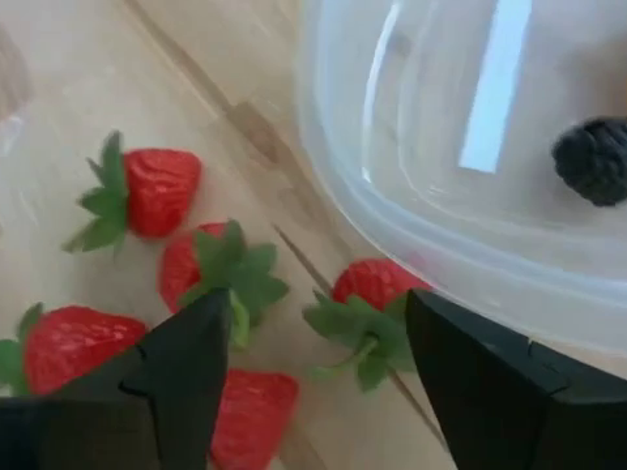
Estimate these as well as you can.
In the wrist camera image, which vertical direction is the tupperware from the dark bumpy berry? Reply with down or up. Down.
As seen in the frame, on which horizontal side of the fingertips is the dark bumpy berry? Right.
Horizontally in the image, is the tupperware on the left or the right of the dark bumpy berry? Left.
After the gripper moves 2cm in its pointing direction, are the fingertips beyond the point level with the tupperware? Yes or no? No.
